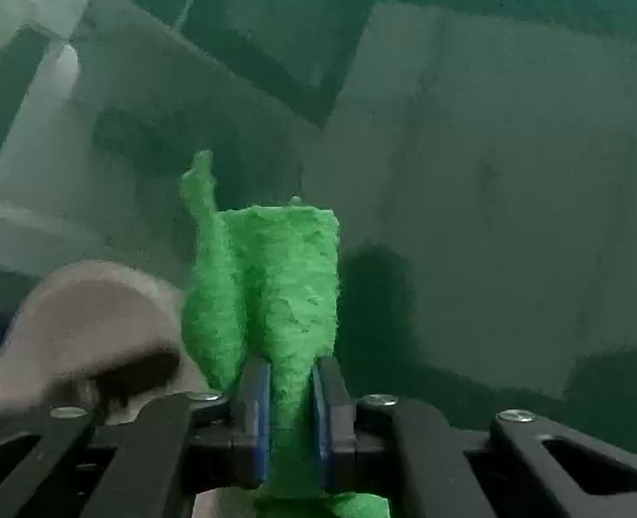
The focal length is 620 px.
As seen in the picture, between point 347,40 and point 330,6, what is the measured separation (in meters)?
0.02

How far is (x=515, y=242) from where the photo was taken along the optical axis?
0.606ft

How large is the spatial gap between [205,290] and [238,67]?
133 millimetres

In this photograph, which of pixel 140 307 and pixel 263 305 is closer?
pixel 263 305

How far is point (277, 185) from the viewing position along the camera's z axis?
0.23 m

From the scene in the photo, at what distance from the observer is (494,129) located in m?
0.19

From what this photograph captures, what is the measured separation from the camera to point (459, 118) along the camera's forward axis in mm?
201

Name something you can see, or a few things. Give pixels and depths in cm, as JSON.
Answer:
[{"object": "bright green cloth", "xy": [277, 285], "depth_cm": 14.8}]

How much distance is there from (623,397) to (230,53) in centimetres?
20.2

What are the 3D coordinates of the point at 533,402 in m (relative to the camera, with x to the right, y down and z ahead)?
(0.063, 0.042, 0.173)

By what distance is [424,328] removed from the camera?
0.635ft

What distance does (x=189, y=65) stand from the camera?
0.27m

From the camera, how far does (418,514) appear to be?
0.219 ft

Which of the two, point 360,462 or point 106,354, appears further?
point 106,354

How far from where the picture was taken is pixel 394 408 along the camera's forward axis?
0.10 metres

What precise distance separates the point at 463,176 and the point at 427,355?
0.06m

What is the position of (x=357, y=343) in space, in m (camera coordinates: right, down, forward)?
(0.013, 0.027, 0.204)

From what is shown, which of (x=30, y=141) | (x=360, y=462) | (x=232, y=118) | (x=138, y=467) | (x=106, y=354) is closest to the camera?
(x=138, y=467)
